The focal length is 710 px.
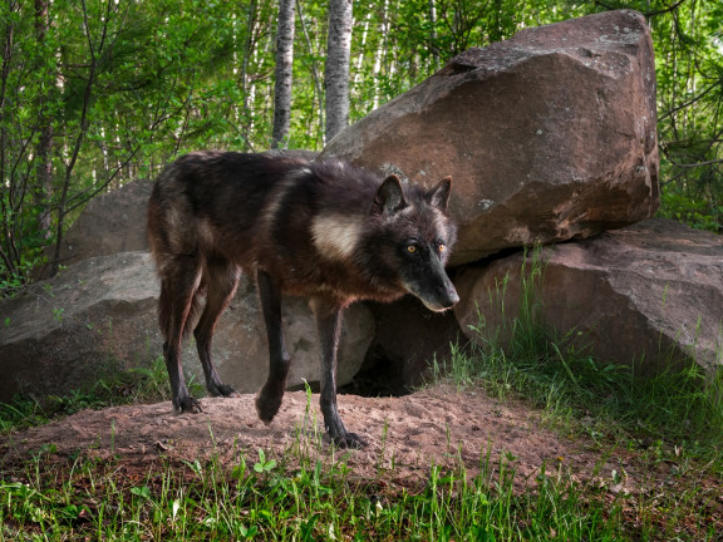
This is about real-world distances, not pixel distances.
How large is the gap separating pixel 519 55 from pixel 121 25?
430 cm

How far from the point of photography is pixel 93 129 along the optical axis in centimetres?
742

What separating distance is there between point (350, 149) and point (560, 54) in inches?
73.5

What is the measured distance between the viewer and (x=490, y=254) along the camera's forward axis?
20.0 feet

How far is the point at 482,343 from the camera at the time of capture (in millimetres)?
5860

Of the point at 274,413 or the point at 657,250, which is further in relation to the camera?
the point at 657,250

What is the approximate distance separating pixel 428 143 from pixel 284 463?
10.2 ft

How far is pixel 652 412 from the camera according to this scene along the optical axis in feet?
16.0

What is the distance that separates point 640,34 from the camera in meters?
6.17

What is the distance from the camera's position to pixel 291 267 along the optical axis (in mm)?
4232

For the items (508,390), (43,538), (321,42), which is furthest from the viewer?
(321,42)

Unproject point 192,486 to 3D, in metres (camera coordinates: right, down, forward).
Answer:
(-0.83, 1.06, 3.50)

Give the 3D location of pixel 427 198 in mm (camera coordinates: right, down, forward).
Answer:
(390, -426, 4173)

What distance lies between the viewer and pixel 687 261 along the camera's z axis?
5.78m

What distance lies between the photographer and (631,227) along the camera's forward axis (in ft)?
22.7

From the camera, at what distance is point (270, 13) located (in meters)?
15.5

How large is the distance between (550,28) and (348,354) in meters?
3.50

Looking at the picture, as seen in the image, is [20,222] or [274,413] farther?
[20,222]

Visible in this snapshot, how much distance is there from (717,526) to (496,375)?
6.51 feet

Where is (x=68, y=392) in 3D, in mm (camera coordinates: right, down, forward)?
(-2374, 982, 5782)

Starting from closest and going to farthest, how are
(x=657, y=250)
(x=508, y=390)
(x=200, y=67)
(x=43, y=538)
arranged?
(x=43, y=538), (x=508, y=390), (x=657, y=250), (x=200, y=67)

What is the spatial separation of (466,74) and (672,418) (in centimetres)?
309
